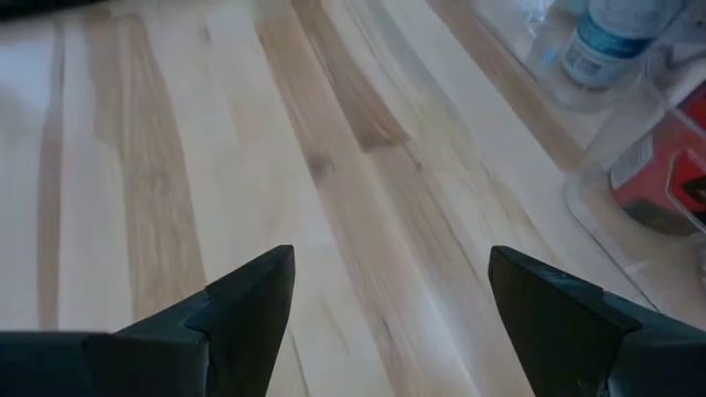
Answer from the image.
Along the viewing direction, how far away is the spot at pixel (450, 88), in cm? No need to be exact.
Answer:
about 31 cm
What is the distance between the spot at pixel (363, 136) and the spot at pixel (301, 207), measured point to point, in cm? No need to be exact.
Answer:
about 8 cm
Along the viewing direction, how far away is the spot at pixel (527, 371), in cm? No need to be exact.
Answer:
about 9 cm
Where along the depth axis is the spot at pixel (376, 29), counting from the camera, in cm? No need to be exact.
Answer:
about 35 cm
Quick check: how far is the spot at pixel (527, 371) from the spot at pixel (376, 29), in cm? No need to be exact.
Answer:
about 34 cm
Tell me how far into the scene the spot at pixel (684, 170) sits, measured from the camera. Measure in cm. No need to be exact.
Answer:
about 19 cm
